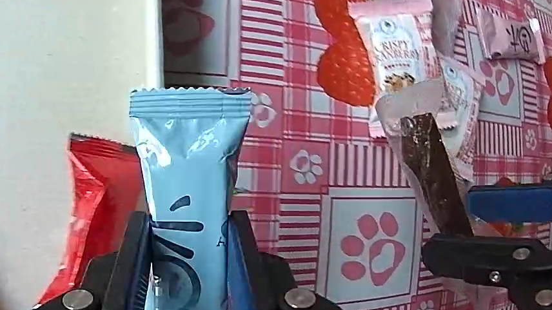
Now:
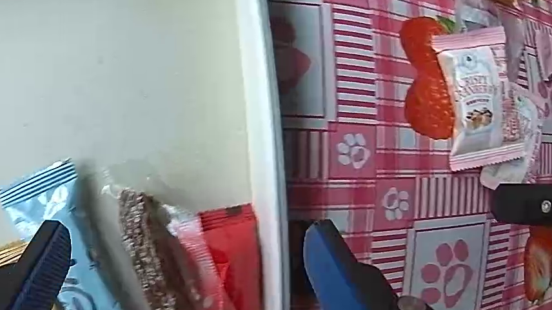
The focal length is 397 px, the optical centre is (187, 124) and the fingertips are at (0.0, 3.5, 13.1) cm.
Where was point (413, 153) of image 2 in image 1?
[326, 117]
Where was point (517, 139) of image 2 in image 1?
[447, 108]
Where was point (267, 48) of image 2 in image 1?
[158, 9]
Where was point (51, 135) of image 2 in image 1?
out of view
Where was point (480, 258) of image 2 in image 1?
[412, 235]
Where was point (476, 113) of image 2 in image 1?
[396, 78]
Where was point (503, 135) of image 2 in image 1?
[429, 102]
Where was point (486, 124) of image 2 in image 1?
[407, 89]
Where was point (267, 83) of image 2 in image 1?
[155, 40]
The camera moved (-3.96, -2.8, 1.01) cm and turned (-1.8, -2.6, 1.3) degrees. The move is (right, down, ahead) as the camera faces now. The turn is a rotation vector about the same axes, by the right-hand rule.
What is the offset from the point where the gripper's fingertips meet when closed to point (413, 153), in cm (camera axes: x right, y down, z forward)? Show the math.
Same point in image 1: (326, 117)
Lens distortion: too large to triangulate
Depth by eye ≈ 19.3 cm
Right of the camera ≈ 12.5 cm
Down from the camera ≈ 1.6 cm
From the fingertips = (right, down, depth) - fingertips = (12.5, 1.6, 19.3) - (0.0, 3.5, 13.1) = (12.5, -1.9, 6.2) cm
Between the fingers? no
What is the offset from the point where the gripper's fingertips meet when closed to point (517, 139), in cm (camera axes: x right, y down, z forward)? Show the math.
Same point in image 1: (447, 108)
Lens distortion: too large to triangulate
Depth by eye ≈ 17.7 cm
Right of the camera ≈ 19.9 cm
Down from the camera ≈ 0.9 cm
From the fingertips = (right, down, depth) - fingertips = (19.9, 0.9, 17.7) - (0.0, 3.5, 13.1) = (19.9, -2.6, 4.6) cm
Between the fingers? no
